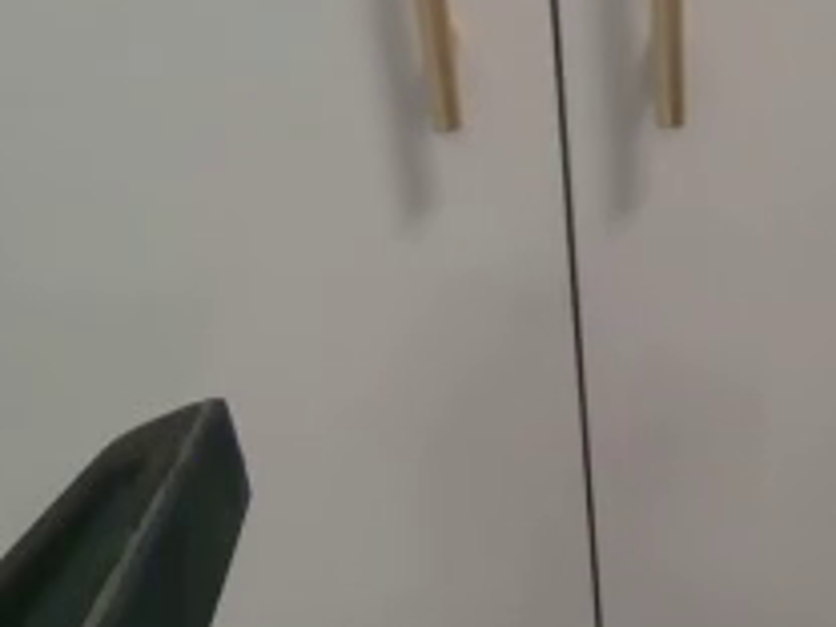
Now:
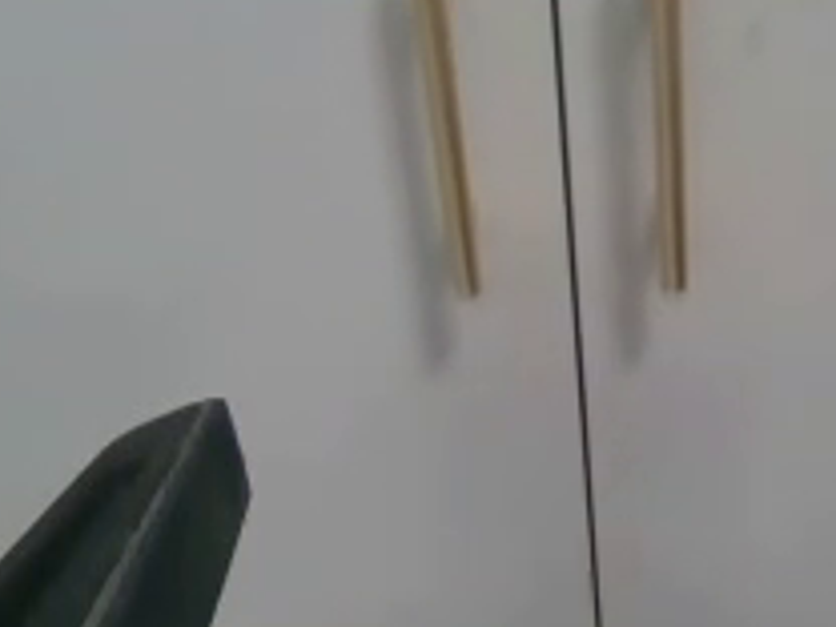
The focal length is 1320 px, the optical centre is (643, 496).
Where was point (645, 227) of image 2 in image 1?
[639, 62]
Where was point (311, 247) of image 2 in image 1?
[280, 85]
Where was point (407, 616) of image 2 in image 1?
[388, 509]
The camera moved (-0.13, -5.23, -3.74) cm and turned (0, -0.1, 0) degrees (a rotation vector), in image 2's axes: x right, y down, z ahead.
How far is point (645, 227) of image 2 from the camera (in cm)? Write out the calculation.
In image 1: (639, 62)
Lens distortion: small
Without the rotation = (639, 62) rotated by (0, 0.1, 0) degrees = (641, 62)
Shift in y = 62 - 227 = -165 px
Pixels from centre = 62 - 496 = -434 px
Depth = (focal length × move down - pixels from centre × move ahead) / shift = (1320 × (-5.23) - (-434) × (-3.74)) / (-165) = (-6903.6 - 1623.16) / (-165) = -8526.76 / (-165) = 51.7 cm
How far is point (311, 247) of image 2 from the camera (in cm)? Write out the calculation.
In image 1: (280, 85)
Lens distortion: small
Without the rotation = (280, 85) rotated by (0, 0.1, 0) degrees = (282, 85)
Shift in y = 85 - 247 = -162 px
Pixels from centre = 85 - 496 = -411 px
Depth = (focal length × move down - pixels from centre × move ahead) / shift = (1320 × (-5.23) - (-411) × (-3.74)) / (-162) = (-6903.6 - 1537.14) / (-162) = -8440.74 / (-162) = 52.1 cm
